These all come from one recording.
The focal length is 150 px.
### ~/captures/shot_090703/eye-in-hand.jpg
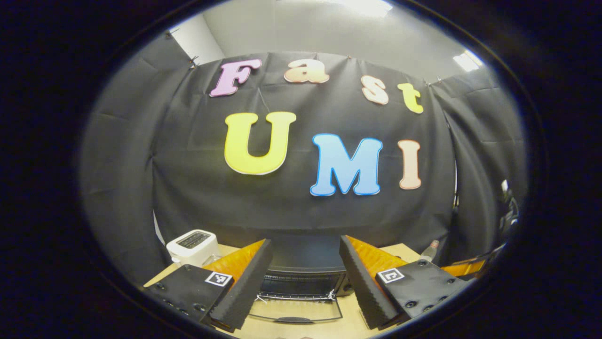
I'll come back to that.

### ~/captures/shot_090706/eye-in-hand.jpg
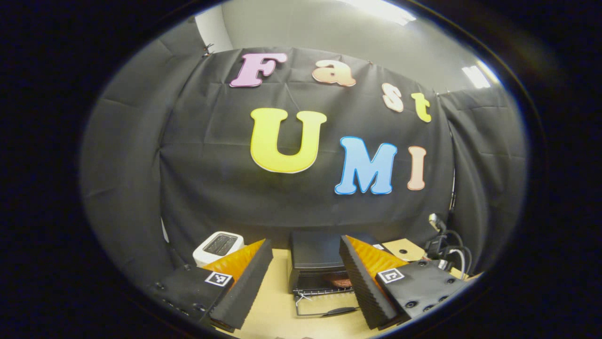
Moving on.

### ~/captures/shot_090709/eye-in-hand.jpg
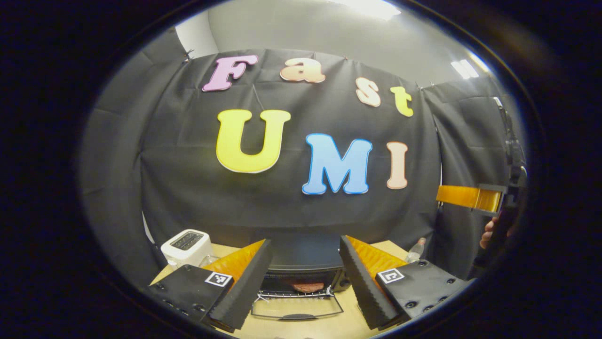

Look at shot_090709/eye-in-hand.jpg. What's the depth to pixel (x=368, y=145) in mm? 737 mm
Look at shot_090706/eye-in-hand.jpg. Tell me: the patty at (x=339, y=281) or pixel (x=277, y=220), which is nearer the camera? the patty at (x=339, y=281)
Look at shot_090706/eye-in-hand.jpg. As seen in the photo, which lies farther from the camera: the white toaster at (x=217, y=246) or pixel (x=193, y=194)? pixel (x=193, y=194)
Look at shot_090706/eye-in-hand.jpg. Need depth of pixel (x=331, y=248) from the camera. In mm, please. 451 mm
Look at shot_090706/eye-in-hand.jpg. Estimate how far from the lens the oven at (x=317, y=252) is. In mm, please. 420 mm
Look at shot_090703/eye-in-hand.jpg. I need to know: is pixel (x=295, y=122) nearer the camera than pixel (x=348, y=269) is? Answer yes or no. no
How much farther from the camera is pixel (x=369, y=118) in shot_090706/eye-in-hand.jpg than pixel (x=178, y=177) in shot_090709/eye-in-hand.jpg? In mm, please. 141 mm
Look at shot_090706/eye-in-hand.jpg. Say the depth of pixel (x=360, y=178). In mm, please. 720 mm
